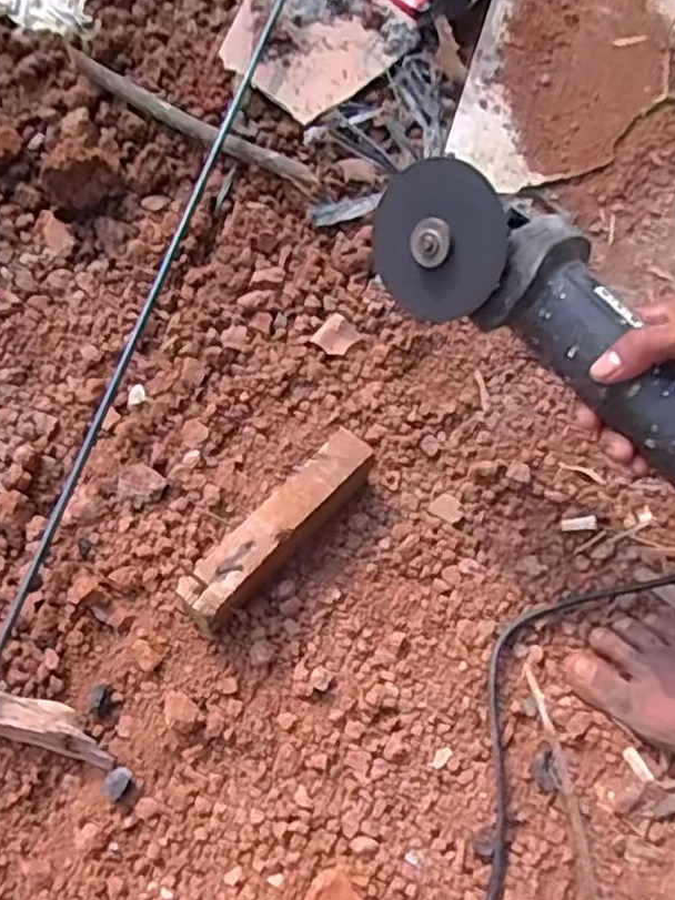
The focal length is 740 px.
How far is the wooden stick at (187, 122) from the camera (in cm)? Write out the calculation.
Edge pixels: (70, 59), (317, 185)
Actual size ~ 26.5 cm
Size in pixels = sqrt((317 - 70)**2 + (185 - 59)**2) = 277 px
Distance = focal length * actual size / size in pixels = 740 * 26.5 / 277 = 70.8 cm
